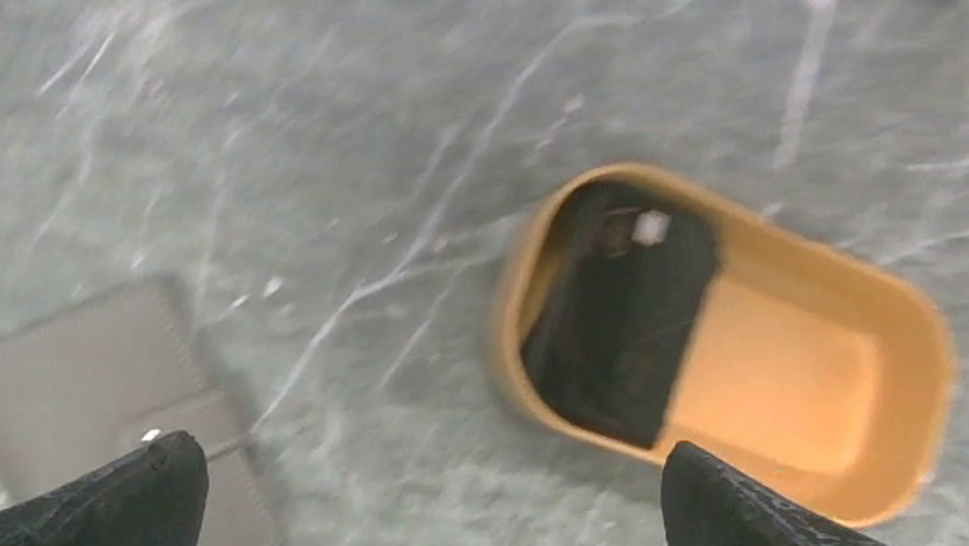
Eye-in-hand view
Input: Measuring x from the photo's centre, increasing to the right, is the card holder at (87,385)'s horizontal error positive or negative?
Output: negative
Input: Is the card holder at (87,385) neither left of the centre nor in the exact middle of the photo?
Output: no
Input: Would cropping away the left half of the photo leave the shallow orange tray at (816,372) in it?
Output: yes
